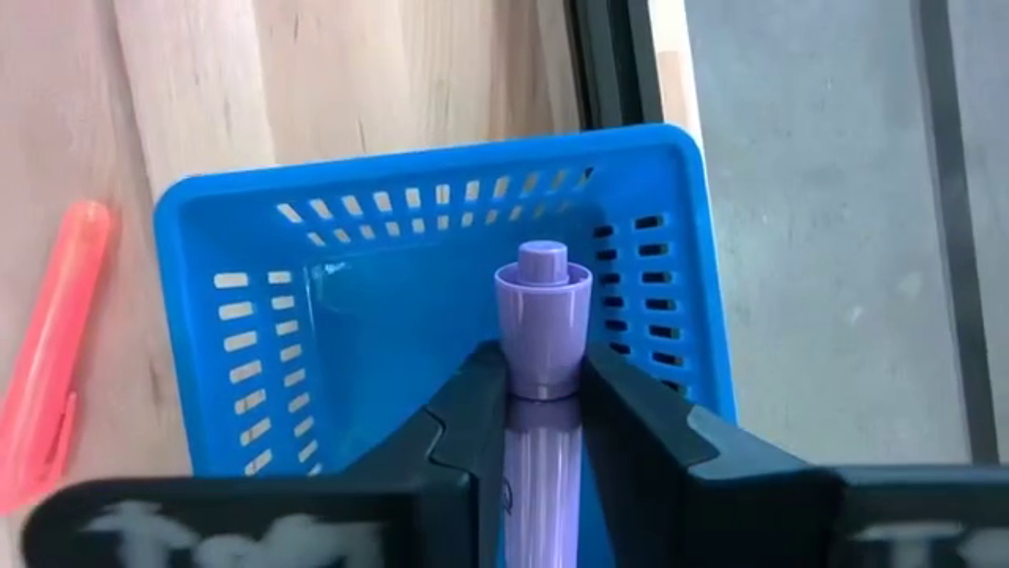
To pick up the purple marker near (544, 284), how wide is it across? (Unit: cm) Use a full sentence.
The physical width of the purple marker near (544, 284) comes out to 1.6 cm.

What distance is the purple marker near (544, 284) from the camera at? (Unit: cm) Use a full sentence.
The purple marker near (544, 284) sits 9.2 cm from the camera.

Can u tell how long the purple marker near (544, 284) is
(Unit: cm) Use a full sentence.
The physical length of the purple marker near (544, 284) comes to roughly 2.9 cm.

